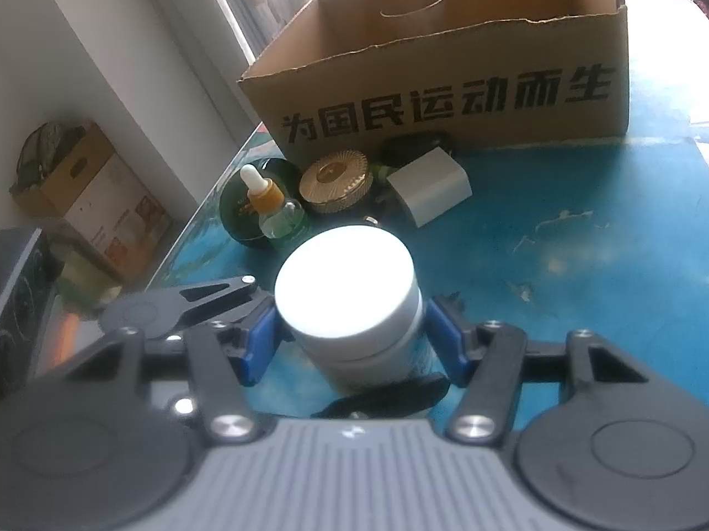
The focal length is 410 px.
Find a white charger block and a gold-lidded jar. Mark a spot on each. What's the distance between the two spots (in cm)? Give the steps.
White charger block: at (433, 181), depth: about 29.2 cm
Gold-lidded jar: at (339, 179), depth: about 30.8 cm
Offset in the image plane: about 6.9 cm
Depth offset = 30.8 - 29.2 = 1.6 cm
Straight-line distance = sqrt(offset in the image plane^2 + depth offset^2) = sqrt(6.9^2 + 1.6^2) = 7.1 cm
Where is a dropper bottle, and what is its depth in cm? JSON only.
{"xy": [283, 221], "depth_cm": 28.2}
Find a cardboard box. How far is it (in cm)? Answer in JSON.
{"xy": [504, 44], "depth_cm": 25.0}
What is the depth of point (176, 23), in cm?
112.1
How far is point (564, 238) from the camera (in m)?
0.247
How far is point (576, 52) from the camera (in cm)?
23.7
